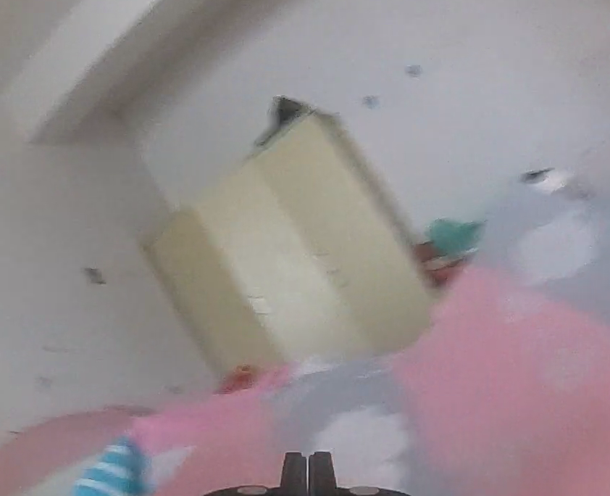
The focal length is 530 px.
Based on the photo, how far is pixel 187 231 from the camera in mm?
2516

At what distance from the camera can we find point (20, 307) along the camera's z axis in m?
1.819

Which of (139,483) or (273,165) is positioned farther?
(273,165)

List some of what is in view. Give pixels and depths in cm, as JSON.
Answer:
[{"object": "cream wardrobe", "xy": [290, 259], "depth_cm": 234.8}]

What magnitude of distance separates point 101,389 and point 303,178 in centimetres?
120.5

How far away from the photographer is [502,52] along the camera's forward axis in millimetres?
2310

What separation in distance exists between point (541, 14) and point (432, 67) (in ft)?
1.984

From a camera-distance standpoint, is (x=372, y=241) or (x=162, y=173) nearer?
(x=372, y=241)

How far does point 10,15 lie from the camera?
6.554 feet

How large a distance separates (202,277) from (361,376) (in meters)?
2.043

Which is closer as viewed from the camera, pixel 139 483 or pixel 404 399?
pixel 404 399

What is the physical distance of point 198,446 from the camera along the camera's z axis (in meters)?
0.557

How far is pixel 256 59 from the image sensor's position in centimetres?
269.3

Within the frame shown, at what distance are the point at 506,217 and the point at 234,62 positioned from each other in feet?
7.799

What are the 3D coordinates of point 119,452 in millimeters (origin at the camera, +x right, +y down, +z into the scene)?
(-225, 240, 590)

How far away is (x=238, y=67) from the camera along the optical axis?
272.9 centimetres

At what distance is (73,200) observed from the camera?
2384mm

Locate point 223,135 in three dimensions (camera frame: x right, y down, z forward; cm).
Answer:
(-42.2, -59.7, 278.4)
